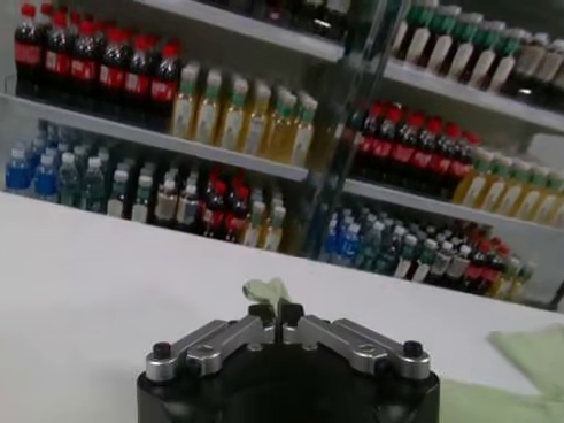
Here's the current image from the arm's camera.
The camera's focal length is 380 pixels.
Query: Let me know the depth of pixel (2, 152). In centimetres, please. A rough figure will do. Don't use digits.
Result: One hundred five centimetres.
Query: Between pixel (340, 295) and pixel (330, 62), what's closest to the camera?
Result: Pixel (340, 295).
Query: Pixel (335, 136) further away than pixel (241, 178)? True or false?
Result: False.
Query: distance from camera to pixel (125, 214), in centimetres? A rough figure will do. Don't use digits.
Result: One hundred fifteen centimetres.
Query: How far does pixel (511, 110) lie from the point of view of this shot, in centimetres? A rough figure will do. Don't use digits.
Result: One hundred twenty-three centimetres.
